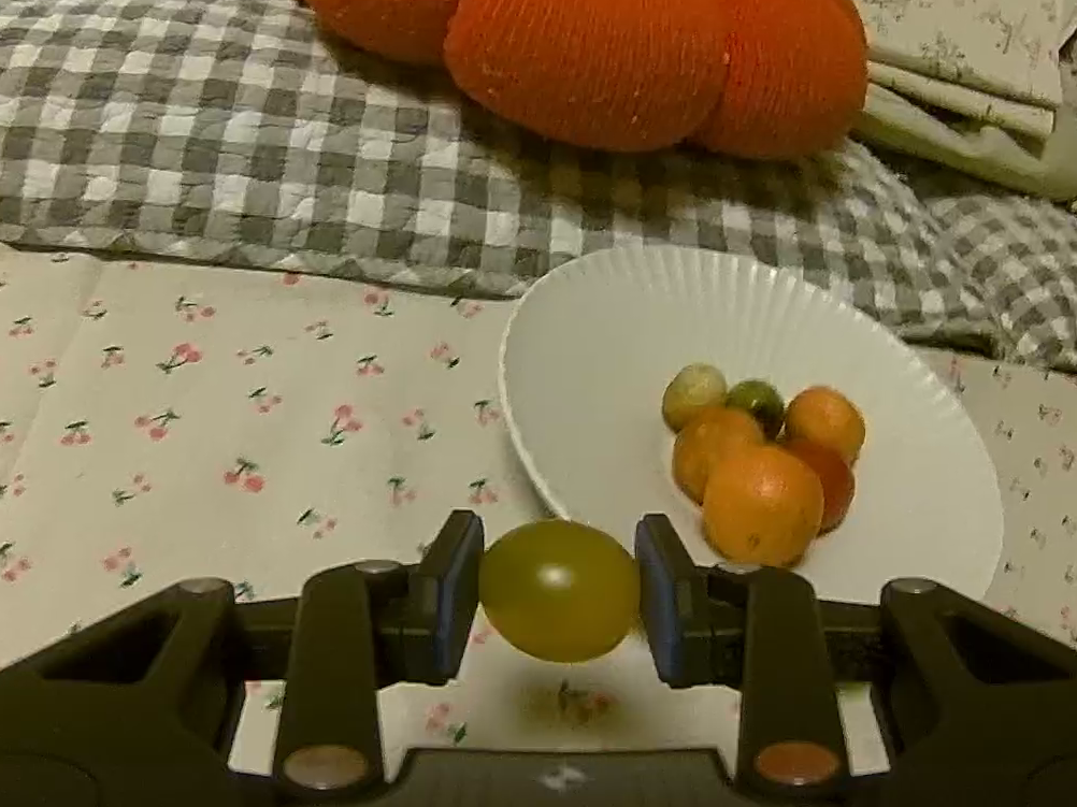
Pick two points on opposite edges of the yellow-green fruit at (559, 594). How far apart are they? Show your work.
Physical span ~ 2.8 cm
Edges: (559, 519), (559, 663)
Apparent span = 663 - 519 = 144 px
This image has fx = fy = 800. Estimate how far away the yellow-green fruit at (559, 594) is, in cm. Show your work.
Depth = focal length * physical span / apparent span = 800 * 2.8 / 144 = 15.6 cm
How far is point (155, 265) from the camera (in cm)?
32.1
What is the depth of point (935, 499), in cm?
30.3
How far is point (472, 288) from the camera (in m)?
0.35
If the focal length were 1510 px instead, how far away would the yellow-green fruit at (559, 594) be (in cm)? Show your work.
Depth = focal length * physical span / apparent span = 1510 * 2.8 / 144 = 29.4 cm
